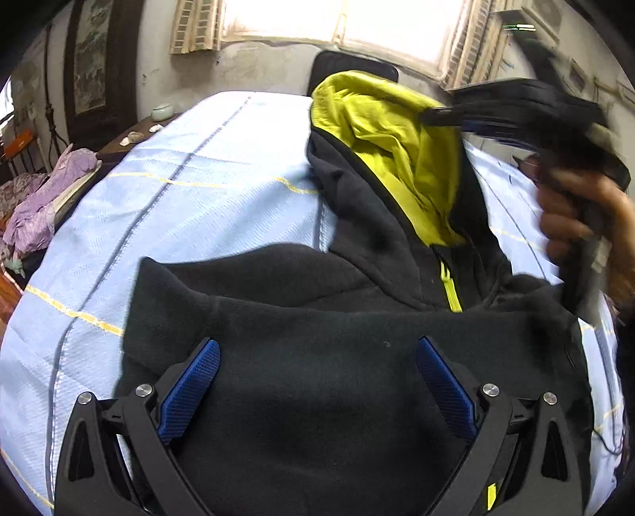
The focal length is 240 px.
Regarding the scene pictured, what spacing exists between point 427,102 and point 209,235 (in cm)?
22.3

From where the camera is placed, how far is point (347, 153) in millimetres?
219

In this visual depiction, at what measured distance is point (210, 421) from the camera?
0.283 ft

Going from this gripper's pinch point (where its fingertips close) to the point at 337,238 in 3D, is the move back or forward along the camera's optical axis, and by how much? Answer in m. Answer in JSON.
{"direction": "forward", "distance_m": 0.044}

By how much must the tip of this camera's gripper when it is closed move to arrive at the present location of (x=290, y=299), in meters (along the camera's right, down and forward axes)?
(-0.015, -0.019, 0.003)

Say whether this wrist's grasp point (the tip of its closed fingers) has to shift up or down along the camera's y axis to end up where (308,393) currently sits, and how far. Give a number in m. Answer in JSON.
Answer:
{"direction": "down", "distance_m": 0.022}

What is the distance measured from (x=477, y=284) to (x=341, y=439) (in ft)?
0.52

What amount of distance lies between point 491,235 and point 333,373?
0.652ft

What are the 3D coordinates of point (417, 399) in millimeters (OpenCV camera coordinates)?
(52, 67, 107)

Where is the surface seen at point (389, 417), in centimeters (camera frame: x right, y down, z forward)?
(3.5, 7.3, 10.2)

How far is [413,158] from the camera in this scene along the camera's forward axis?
0.21 metres

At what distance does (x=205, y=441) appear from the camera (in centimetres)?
8.0

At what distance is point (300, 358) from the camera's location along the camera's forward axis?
114 mm

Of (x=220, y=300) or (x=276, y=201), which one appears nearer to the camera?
(x=220, y=300)

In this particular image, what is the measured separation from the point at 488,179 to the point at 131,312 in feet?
1.86

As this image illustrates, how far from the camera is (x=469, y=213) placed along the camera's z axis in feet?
0.59

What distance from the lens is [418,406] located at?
105mm

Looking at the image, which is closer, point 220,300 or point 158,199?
point 220,300

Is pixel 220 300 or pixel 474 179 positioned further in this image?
pixel 474 179

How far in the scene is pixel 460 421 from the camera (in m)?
0.06

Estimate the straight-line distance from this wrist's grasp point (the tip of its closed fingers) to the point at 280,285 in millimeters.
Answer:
34

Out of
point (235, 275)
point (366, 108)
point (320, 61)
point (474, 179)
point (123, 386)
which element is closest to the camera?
point (123, 386)

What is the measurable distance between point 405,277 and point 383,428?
3.86 inches

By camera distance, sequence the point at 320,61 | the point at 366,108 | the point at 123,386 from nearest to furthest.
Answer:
1. the point at 123,386
2. the point at 366,108
3. the point at 320,61

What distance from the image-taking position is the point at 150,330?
91 millimetres

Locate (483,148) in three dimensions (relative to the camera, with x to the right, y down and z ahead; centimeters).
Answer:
(96.9, -71.3, 106.2)

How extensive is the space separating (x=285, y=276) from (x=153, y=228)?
11.8 cm
